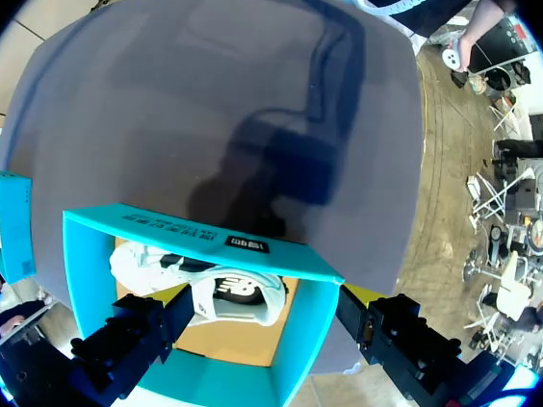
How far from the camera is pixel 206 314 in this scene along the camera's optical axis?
21.6 cm

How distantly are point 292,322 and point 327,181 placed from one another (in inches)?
10.15

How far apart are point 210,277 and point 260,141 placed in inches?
8.76

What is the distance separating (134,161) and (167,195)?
9.7 centimetres

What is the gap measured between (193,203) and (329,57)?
394mm

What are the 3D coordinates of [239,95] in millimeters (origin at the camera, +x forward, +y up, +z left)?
(318, 189, 55)

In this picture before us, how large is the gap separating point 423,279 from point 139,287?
1.88 metres

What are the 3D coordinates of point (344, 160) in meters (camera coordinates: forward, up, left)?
(0.342, 0.078, -0.130)

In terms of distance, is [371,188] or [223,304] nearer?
[223,304]

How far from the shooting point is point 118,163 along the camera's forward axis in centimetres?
30.0

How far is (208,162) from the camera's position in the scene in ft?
1.04

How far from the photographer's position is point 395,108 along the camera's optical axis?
350mm

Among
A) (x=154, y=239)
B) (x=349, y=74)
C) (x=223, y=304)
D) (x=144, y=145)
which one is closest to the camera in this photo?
(x=154, y=239)

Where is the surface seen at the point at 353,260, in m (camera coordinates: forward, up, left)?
(0.354, -0.107, -0.157)

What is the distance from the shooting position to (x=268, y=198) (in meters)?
0.33

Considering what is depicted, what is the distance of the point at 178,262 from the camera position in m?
0.25

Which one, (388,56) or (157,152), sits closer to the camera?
(157,152)

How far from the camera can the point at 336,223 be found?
1.134ft

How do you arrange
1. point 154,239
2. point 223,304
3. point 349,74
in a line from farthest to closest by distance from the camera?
1. point 349,74
2. point 223,304
3. point 154,239

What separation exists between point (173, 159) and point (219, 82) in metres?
0.16

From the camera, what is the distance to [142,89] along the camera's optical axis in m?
0.30

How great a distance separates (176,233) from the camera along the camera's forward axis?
23.1 cm
